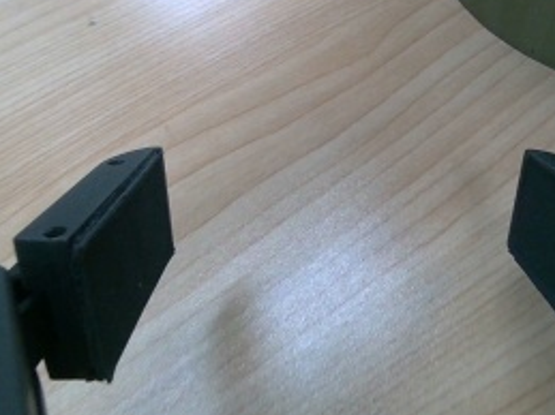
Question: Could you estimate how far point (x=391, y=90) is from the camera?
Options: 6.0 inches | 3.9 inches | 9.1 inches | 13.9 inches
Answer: 6.0 inches

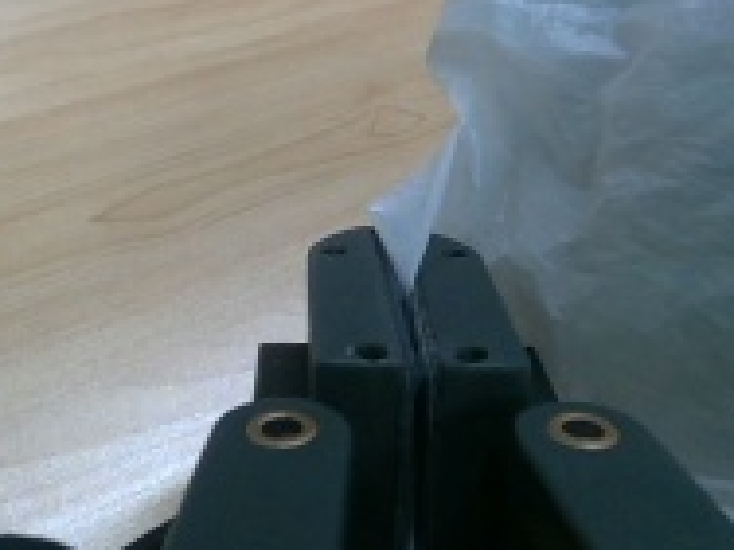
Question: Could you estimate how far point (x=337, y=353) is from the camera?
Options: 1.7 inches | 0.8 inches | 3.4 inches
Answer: 3.4 inches

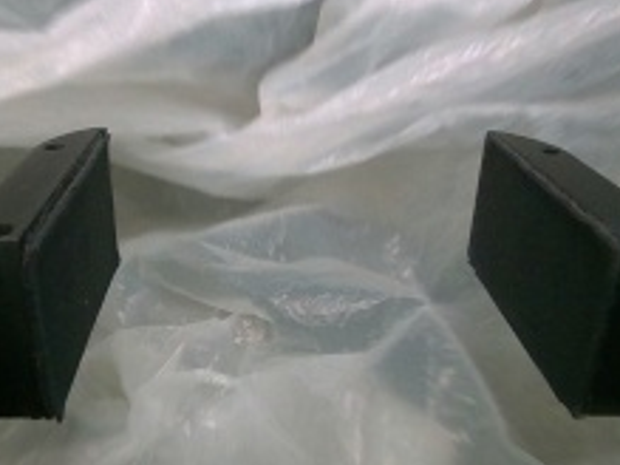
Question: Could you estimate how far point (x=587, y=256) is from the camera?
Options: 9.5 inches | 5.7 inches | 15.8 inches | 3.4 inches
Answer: 3.4 inches

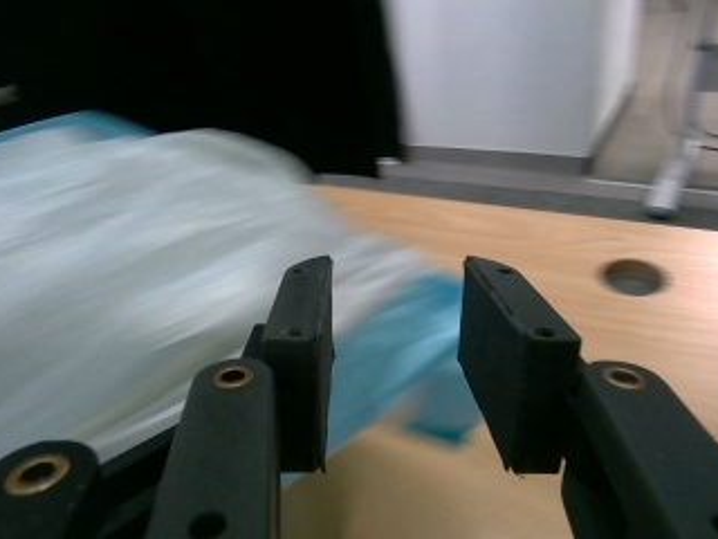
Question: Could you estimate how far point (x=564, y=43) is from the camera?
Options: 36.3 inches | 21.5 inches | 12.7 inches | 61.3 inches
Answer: 61.3 inches

